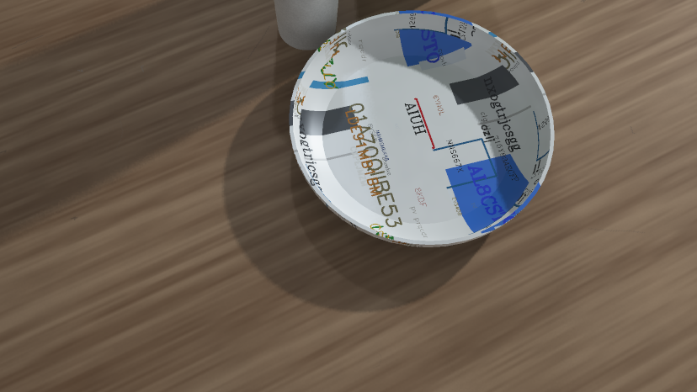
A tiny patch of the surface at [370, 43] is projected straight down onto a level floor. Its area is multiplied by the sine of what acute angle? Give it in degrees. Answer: 52
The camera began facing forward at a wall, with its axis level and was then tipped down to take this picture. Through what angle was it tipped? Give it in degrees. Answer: 67
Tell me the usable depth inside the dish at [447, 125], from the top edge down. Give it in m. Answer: 0.016
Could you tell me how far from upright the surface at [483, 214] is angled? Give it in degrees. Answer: 61
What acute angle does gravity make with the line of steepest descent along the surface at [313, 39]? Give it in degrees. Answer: 2
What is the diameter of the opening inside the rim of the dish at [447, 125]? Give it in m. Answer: 0.115
